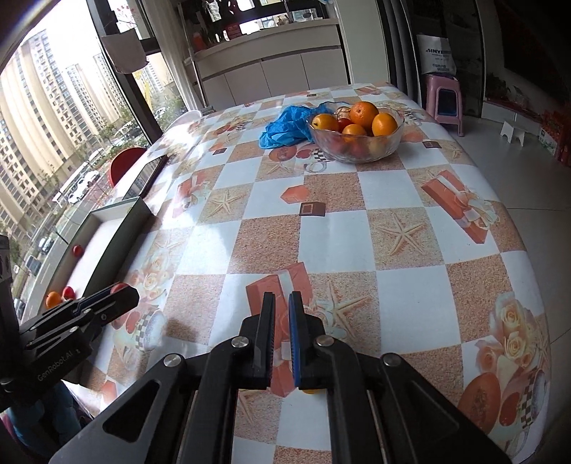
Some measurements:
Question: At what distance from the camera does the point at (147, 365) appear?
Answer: Close to 6.0 in.

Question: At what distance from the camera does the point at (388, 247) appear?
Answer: Close to 6.7 in.

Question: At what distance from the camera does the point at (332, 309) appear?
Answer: Close to 6.0 in.

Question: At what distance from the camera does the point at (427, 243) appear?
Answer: Close to 6.3 in.

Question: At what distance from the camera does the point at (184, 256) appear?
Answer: Close to 8.8 in.

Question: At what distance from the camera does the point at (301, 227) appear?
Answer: Close to 8.1 in.

